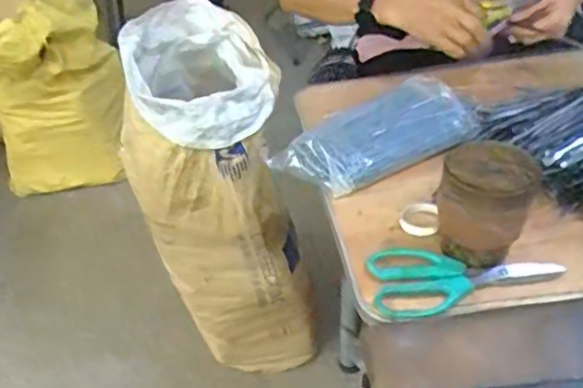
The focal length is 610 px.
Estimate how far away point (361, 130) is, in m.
0.754
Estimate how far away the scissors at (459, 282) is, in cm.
62.4
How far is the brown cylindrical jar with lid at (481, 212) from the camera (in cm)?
61.5
